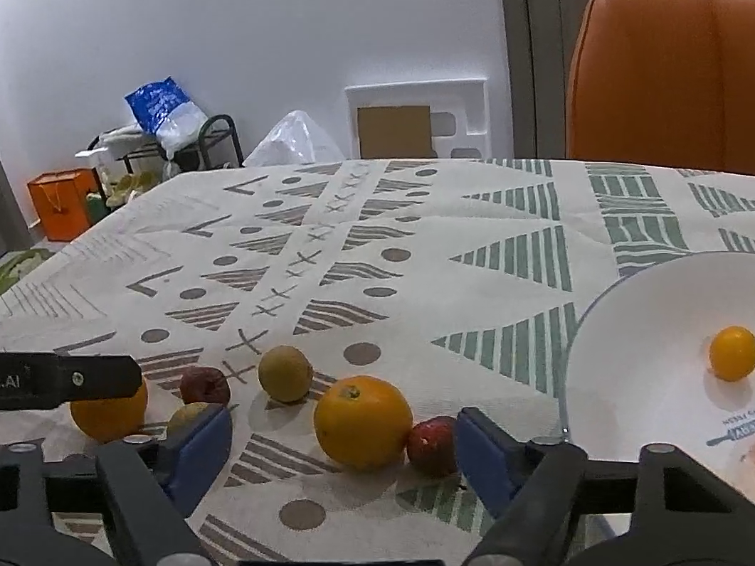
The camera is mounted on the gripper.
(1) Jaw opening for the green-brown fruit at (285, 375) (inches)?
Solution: 1.0 in
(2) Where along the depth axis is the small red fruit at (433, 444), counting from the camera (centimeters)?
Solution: 19.0 cm
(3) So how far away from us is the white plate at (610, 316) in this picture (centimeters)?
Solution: 20.8 cm
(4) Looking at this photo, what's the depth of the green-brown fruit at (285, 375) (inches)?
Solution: 9.5 in
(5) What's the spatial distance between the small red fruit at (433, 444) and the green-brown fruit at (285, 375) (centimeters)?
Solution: 8.1 cm
